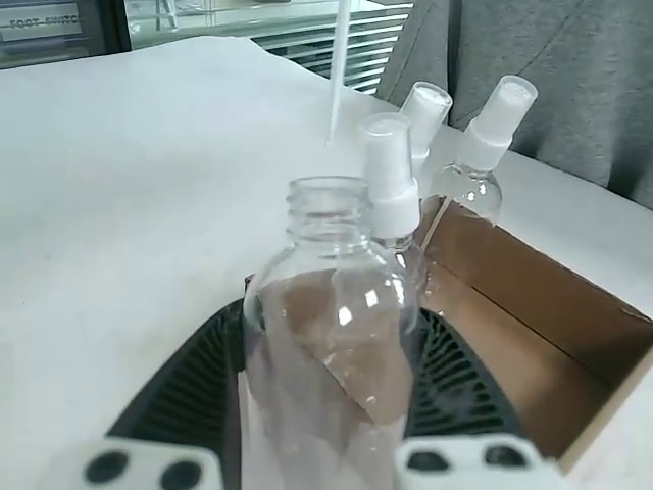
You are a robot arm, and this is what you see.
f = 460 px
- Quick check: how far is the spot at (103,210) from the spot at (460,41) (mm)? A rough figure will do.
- 389 mm.
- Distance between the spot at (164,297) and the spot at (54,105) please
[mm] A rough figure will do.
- 283 mm.
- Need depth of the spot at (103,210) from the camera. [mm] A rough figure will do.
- 335 mm.
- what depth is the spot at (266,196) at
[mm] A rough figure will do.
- 379 mm.
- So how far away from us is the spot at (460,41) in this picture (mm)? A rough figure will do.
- 490 mm.
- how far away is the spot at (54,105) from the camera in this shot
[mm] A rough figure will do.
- 440 mm.
